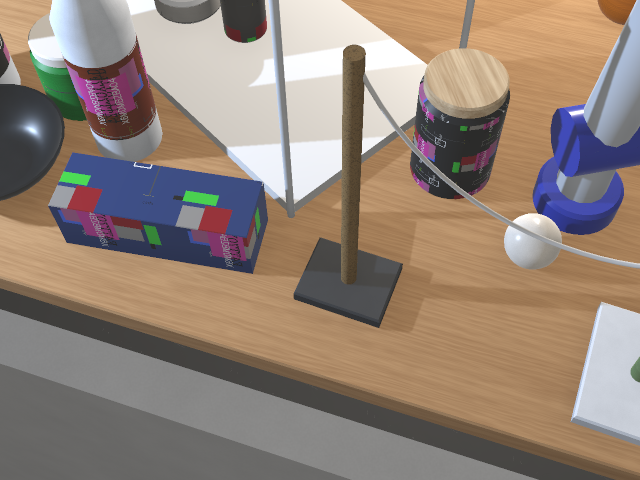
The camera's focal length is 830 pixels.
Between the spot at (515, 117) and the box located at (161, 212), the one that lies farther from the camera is the spot at (515, 117).
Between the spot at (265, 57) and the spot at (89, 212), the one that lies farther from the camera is the spot at (265, 57).
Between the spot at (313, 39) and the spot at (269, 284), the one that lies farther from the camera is the spot at (313, 39).
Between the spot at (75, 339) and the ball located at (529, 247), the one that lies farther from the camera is the ball located at (529, 247).
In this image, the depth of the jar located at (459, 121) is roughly 0.799 m.
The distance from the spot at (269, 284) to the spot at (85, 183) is 0.211 m.
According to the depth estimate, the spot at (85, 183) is 0.840 m from the camera.
